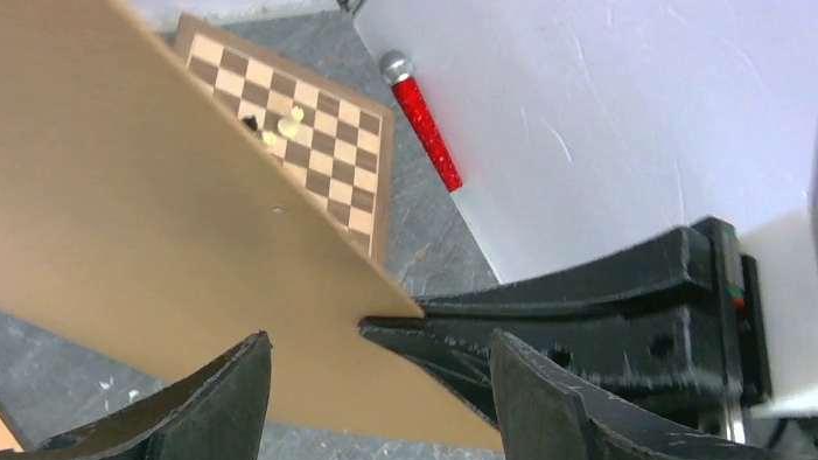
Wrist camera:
<question>Can you confirm the board at (96, 204) lies to the right of the end effector?</question>
<answer>no</answer>
<question>How far is it, along the gripper's heading, from the fingertips to the board at (96, 204) (centimetres)? Round it. Tell me briefly.</question>
<answer>Roughly 5 centimetres.</answer>
